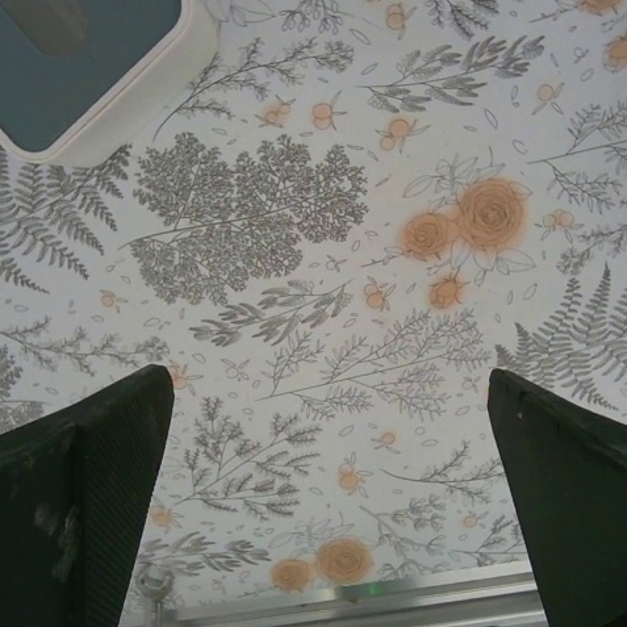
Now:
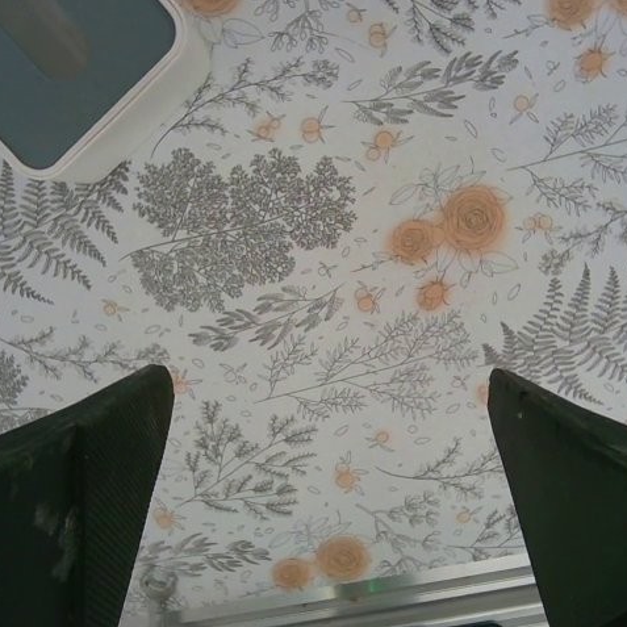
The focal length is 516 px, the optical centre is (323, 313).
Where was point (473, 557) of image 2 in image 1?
[478, 563]
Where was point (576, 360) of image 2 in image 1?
[592, 364]
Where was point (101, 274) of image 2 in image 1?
[99, 263]
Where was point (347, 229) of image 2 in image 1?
[358, 222]
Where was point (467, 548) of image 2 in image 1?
[472, 553]
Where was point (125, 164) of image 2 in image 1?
[125, 148]
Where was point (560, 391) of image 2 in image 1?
[574, 395]
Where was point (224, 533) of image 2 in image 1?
[222, 532]
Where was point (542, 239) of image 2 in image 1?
[561, 237]
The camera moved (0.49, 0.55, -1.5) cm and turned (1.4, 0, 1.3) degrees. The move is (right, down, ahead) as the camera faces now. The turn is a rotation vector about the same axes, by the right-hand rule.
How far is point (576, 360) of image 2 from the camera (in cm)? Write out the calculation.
In image 1: (592, 364)
Lens distortion: small
Corrected for the turn = (592, 364) rotated by (-1.4, 0, -1.3) degrees = (594, 371)
Shift in x = 594 - 576 = 18 px
Pixels from centre = 594 - 323 = 271 px
Depth = (focal length * move right - pixels from centre * move ahead) / shift = (516 * 0.49 - 271 * (-1.5)) / 18 = (252.84 - (-406.5)) / 18 = 659.34 / 18 = 36.6 cm
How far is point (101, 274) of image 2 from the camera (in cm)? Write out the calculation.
In image 1: (99, 263)
Lens distortion: small
Corrected for the turn = (99, 263) rotated by (-1.4, 0, -1.3) degrees = (99, 281)
Shift in y = 281 - 274 = 7 px, too small to triangulate
Depth ≈ 35.0 cm
